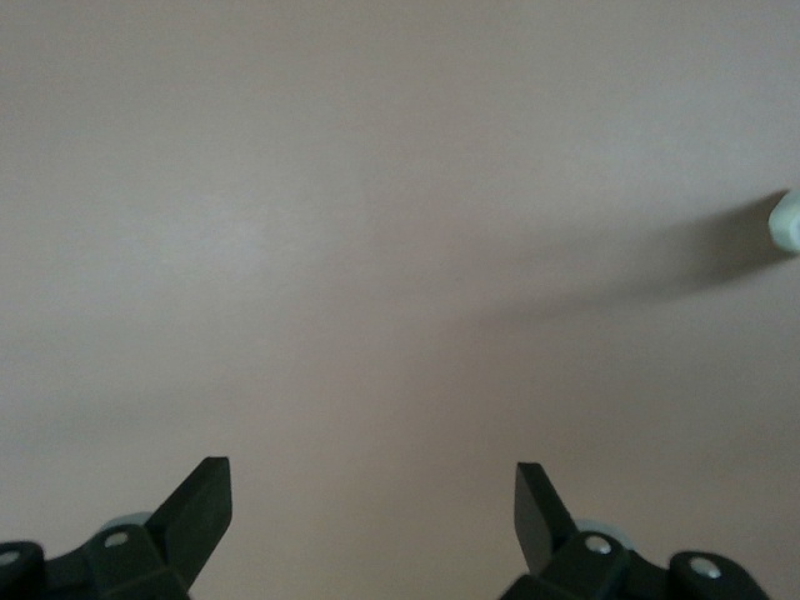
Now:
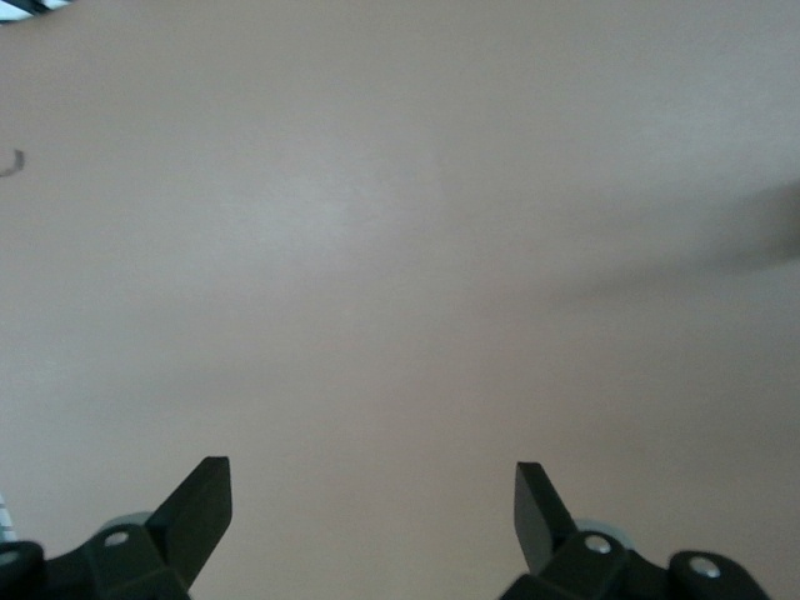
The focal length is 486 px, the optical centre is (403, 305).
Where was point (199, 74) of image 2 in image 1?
[94, 74]
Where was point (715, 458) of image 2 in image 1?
[637, 486]
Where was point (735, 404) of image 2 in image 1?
[654, 432]
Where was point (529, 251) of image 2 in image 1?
[456, 280]
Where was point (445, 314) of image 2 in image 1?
[369, 345]
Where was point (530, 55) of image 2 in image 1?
[457, 82]
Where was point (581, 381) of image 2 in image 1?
[509, 414]
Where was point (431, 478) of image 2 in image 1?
[354, 522]
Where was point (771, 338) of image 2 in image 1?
[684, 366]
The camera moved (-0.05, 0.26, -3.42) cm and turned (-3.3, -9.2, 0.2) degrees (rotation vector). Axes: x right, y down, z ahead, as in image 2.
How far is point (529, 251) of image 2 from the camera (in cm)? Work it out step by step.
Same point in image 1: (456, 280)
Lens distortion: small
With the camera's turn undone = (456, 280) rotated by (3.3, 9.2, -0.2) degrees = (537, 250)
Shift in x = 537 - 529 = 8 px, too small to triangulate
Estimated depth: about 54.8 cm
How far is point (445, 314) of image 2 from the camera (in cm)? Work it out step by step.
Same point in image 1: (369, 345)
Lens distortion: small
With the camera's turn undone = (369, 345) rotated by (3.3, 9.2, -0.2) degrees = (447, 317)
Shift in y = 317 - 314 = 3 px, too small to triangulate
Estimated depth: about 57.7 cm
